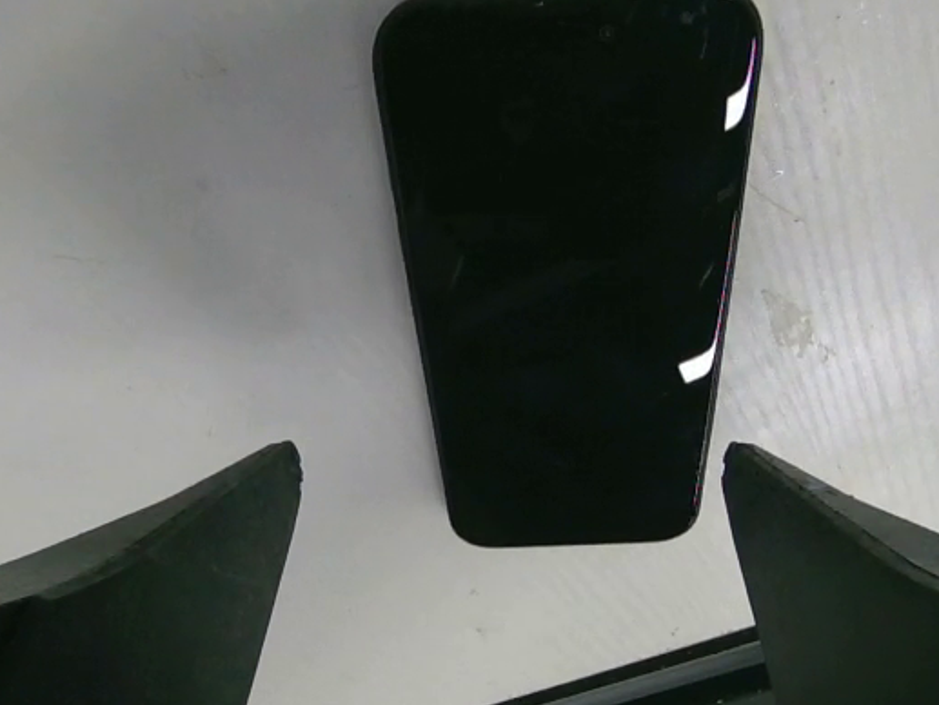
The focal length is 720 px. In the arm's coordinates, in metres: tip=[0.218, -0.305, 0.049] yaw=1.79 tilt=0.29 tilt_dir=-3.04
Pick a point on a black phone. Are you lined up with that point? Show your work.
Black phone: at (569, 122)
Where the gripper would land: (507, 375)
Gap right in the picture: about 0.013 m
Gap up in the picture: about 0.062 m
Picture right, in the arm's axes = (cos(yaw), sin(yaw)) = (cos(1.79), sin(1.79)) = (-0.217, 0.976)
Picture up, in the arm's axes = (-sin(yaw), cos(yaw)) = (-0.976, -0.217)
Move = gap right * picture right + gap up * picture up = 0.013 * (-0.217, 0.976) + 0.062 * (-0.976, -0.217) = (-0.063, -0.001) m
Target = tip + move = (0.218, -0.305) + (-0.063, -0.001) = (0.155, -0.306) m
Distance to move = sqrt((-0.063)^2 + (-0.001)^2) = 0.063 m
Lined up (within 0.02 m)? 0.063 >= 0.02, so no
